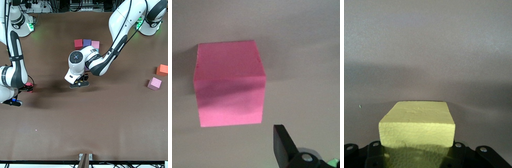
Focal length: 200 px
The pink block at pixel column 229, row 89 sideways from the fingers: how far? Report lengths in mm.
12 millimetres right
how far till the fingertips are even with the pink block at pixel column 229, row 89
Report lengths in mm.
6 millimetres
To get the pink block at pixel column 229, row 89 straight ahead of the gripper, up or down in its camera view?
up
